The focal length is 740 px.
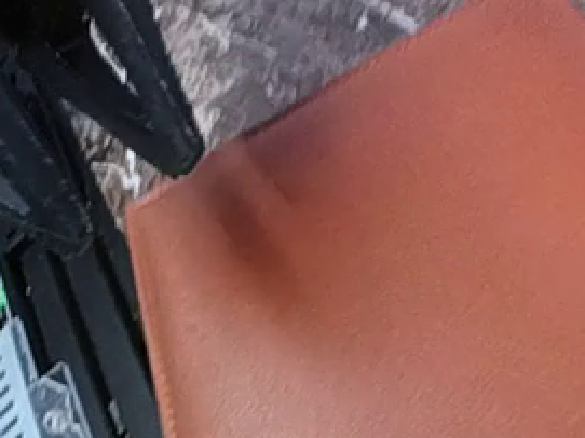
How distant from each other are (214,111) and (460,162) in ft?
0.726

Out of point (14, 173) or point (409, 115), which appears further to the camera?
point (409, 115)

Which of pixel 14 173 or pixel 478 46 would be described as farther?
pixel 478 46

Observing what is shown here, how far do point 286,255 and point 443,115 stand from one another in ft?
0.208

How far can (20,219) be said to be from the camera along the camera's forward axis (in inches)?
6.60

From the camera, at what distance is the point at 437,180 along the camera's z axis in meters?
0.208

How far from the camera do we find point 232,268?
228 mm

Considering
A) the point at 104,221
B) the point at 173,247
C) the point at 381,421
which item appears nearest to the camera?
the point at 381,421

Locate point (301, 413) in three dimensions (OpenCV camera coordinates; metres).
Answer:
(0.003, 0.051, 0.192)

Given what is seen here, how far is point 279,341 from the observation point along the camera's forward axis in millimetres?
206

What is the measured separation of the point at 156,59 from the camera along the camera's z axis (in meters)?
0.176

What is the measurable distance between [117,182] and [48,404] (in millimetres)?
134

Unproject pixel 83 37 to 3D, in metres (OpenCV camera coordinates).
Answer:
(-0.060, -0.054, 0.207)

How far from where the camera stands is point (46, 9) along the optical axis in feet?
0.632

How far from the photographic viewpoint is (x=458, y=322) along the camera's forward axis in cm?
18.4

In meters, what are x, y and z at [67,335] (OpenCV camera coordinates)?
(-0.118, 0.061, 0.373)

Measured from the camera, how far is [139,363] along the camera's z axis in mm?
346

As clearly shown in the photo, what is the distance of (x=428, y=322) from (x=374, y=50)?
211 mm

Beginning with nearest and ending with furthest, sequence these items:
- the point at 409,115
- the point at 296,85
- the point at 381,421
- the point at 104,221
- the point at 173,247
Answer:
the point at 381,421, the point at 409,115, the point at 173,247, the point at 296,85, the point at 104,221

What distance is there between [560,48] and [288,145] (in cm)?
9.2

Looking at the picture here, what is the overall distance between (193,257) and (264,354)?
0.047m

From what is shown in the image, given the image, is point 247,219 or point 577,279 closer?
point 577,279

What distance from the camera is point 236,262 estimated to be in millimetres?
228
